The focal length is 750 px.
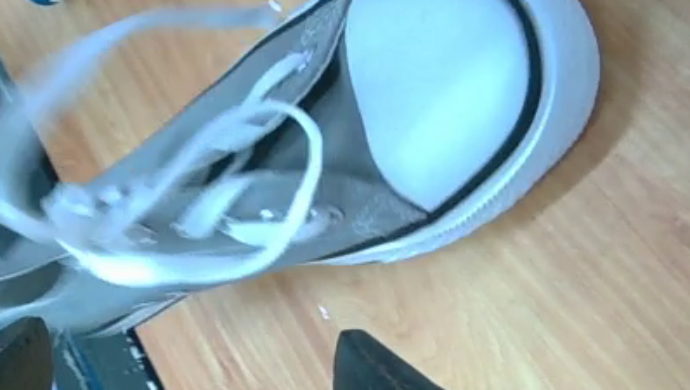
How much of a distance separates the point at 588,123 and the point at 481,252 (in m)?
0.052

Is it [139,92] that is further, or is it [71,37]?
[71,37]

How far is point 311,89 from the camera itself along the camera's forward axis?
0.206m

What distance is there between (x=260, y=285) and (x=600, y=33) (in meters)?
0.176

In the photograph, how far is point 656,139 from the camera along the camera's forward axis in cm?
20.8

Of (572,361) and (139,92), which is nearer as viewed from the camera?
(572,361)

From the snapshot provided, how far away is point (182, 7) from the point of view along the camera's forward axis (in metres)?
0.355

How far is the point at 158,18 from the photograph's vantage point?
1.216ft

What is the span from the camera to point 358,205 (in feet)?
0.649

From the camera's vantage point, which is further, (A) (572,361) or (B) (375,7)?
(A) (572,361)

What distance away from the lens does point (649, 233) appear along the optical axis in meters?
0.210

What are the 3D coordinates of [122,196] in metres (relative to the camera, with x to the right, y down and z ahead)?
(-0.060, 0.000, 0.196)

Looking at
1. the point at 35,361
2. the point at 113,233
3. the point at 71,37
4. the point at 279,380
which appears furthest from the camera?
the point at 71,37

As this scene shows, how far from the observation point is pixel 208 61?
345 millimetres

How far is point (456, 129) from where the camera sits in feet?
0.628

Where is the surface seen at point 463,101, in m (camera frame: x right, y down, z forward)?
(0.028, -0.022, 0.191)

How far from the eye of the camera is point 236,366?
34.9 centimetres

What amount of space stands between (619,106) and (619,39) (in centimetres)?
1.8

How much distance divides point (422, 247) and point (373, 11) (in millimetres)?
64

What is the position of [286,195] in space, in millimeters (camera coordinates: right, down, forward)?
(-16, 0, 193)

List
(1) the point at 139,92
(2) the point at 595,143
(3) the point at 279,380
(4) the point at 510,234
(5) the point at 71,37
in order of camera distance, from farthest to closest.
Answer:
(5) the point at 71,37, (1) the point at 139,92, (3) the point at 279,380, (4) the point at 510,234, (2) the point at 595,143

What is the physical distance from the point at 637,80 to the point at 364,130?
7.1cm

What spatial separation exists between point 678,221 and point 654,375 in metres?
0.042
